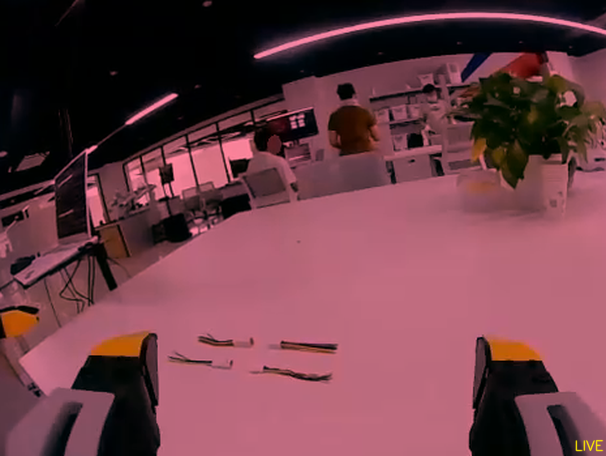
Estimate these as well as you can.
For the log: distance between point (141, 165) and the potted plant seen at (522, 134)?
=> Around 6.48 m.
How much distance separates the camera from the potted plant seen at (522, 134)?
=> Around 0.40 m.
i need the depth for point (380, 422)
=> Around 0.18 m.
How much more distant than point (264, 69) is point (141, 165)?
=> Around 0.81 m.
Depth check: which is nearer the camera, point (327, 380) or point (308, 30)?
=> Point (327, 380).
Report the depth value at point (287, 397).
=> Around 0.23 m.
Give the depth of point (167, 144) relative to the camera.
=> Around 5.35 m.
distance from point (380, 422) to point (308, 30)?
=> Around 4.35 m.
